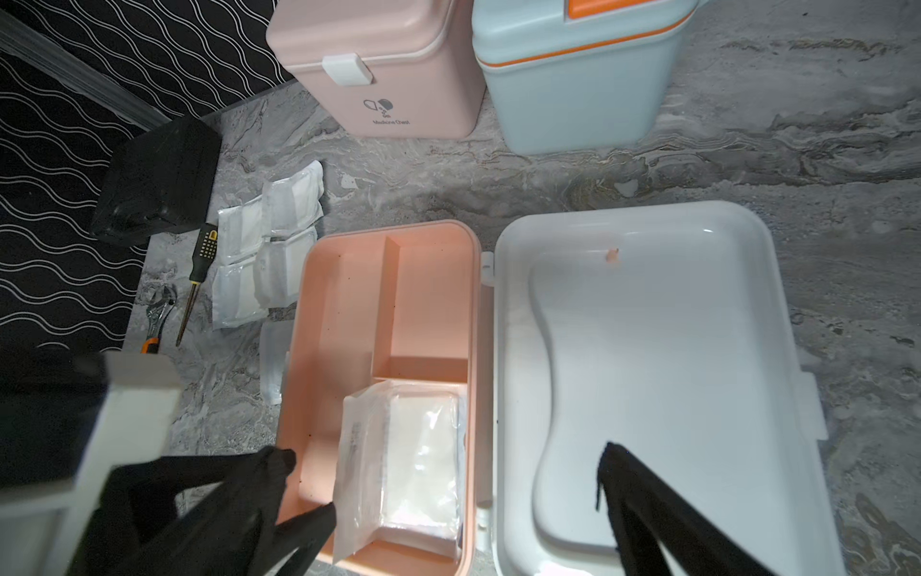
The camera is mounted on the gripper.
Is the white lid at (647, 353) still farther away than 14 cm along the line the tool tip is pointing? (Y/N) N
distance left right from fingers to the white lid at (647, 353)? In centimetres, please. right 13.1 cm
